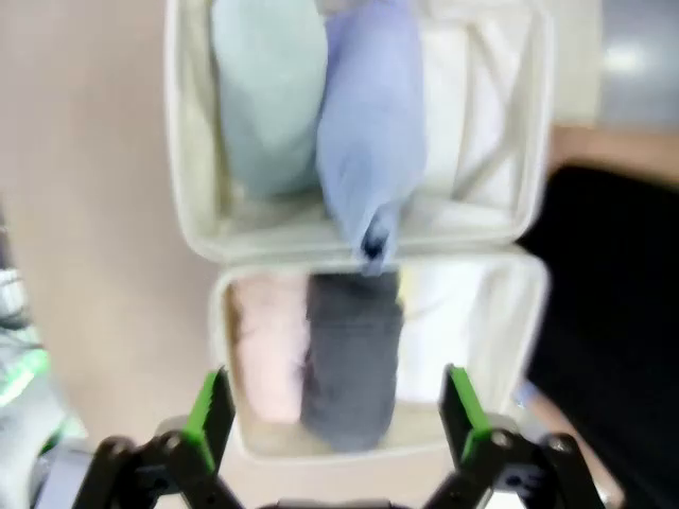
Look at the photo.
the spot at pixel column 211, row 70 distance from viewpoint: 10 inches
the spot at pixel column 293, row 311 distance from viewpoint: 13 inches
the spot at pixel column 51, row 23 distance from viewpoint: 10 inches
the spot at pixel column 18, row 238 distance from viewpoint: 13 inches
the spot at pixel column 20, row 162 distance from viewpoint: 12 inches
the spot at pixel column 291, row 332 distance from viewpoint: 14 inches
